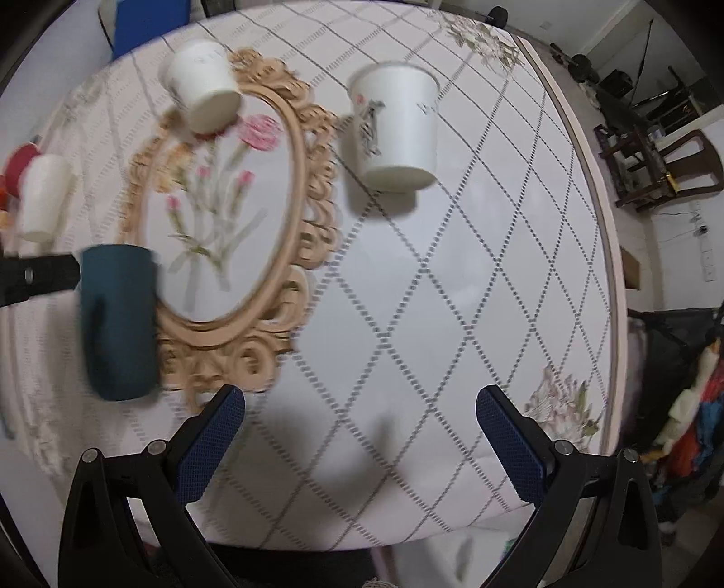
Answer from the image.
1. Tell me the distance between the camera and pixel column 442, row 133. Use a full sentence.
Pixel column 442, row 133 sits 8.5 in from the camera.
2. Tell me the distance between the camera and pixel column 404, row 467. Use a full sentence.
Pixel column 404, row 467 sits 7.8 in from the camera.
3. Tell me the distance between the camera and pixel column 328, row 440. Use a full sentence.
Pixel column 328, row 440 sits 7.6 in from the camera.
4. Tell me the distance between the camera and pixel column 202, row 91. Use a full sentence.
Pixel column 202, row 91 sits 5.7 in from the camera.
5. Tell me the distance between the camera and pixel column 209, row 378. Use a full sentence.
Pixel column 209, row 378 sits 7.4 in from the camera.
6. Tell me the distance between the camera and pixel column 211, row 312. Use a full sentence.
Pixel column 211, row 312 sits 7.5 in from the camera.
7. Compute the depth of pixel column 485, row 525 in camera coordinates. Use a full sentence.
The distance from the camera to pixel column 485, row 525 is 7.9 in.
8. How far are pixel column 404, row 467 and pixel column 328, row 440 from each other? Use a full sentence.
Pixel column 404, row 467 and pixel column 328, row 440 are 2.6 in apart.
